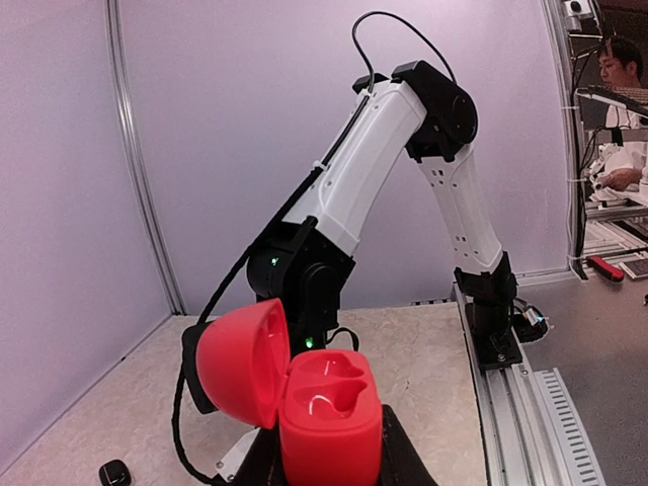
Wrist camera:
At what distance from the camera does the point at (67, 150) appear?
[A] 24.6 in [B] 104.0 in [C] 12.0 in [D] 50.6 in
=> A
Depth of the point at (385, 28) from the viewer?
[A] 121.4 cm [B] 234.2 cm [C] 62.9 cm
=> C
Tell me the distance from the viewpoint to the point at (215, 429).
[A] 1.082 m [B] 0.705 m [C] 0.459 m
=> C
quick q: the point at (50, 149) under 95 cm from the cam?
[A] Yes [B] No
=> A
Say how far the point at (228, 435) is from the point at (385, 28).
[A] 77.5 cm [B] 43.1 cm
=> A
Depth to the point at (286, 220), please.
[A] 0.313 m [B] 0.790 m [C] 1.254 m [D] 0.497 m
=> A
